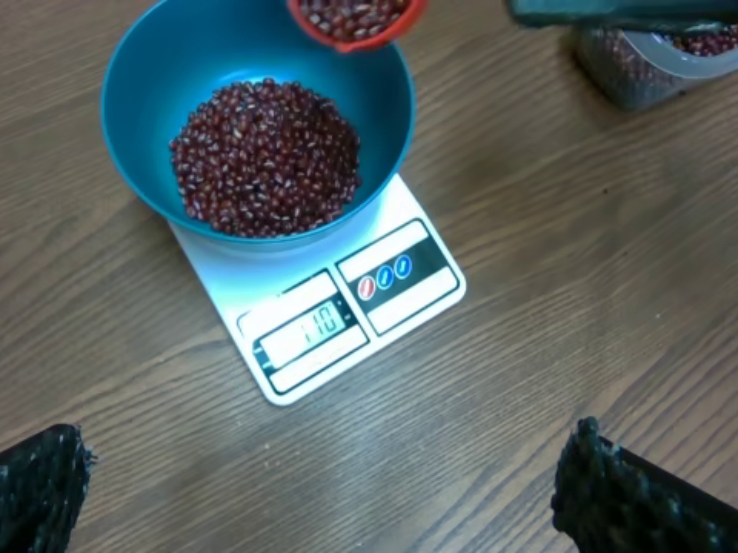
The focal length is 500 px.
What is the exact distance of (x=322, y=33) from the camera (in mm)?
217

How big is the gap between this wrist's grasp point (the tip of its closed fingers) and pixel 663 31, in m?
0.202

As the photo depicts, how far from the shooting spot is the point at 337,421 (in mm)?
319

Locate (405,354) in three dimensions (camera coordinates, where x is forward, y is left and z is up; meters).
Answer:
(0.337, -0.023, -0.052)

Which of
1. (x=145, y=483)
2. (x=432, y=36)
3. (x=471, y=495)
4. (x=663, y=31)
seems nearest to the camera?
(x=663, y=31)

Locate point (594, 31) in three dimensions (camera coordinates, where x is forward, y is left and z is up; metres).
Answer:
(0.386, -0.168, 0.184)

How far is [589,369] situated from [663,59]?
0.705 feet

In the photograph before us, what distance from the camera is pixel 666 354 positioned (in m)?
0.362

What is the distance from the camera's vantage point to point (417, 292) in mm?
334

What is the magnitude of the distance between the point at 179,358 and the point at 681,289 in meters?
0.358

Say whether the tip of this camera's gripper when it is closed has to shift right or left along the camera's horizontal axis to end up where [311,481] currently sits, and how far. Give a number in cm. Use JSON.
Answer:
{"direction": "left", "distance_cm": 2.8}

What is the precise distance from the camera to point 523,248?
0.371m

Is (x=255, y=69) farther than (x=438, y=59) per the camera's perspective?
No

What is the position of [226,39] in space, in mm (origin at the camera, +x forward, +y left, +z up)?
(312, 91, 152)

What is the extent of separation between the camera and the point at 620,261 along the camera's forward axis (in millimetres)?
378

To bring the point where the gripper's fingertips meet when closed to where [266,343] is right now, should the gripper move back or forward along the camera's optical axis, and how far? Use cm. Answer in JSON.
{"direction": "forward", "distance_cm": 21.4}

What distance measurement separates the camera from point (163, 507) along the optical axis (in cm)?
29.0

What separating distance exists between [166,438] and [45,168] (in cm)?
21.2

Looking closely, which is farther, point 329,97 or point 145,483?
point 329,97

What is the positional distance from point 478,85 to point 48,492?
1.329 ft

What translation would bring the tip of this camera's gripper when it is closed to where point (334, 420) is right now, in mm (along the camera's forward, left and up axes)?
(224, 14, -58)

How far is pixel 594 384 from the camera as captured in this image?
1.144 feet

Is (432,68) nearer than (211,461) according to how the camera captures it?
No

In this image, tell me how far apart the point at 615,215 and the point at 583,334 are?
0.098 metres

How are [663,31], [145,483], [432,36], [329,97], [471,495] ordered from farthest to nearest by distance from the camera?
[432,36]
[329,97]
[471,495]
[145,483]
[663,31]

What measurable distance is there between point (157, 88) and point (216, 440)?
220 mm

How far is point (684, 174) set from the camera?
0.408 m
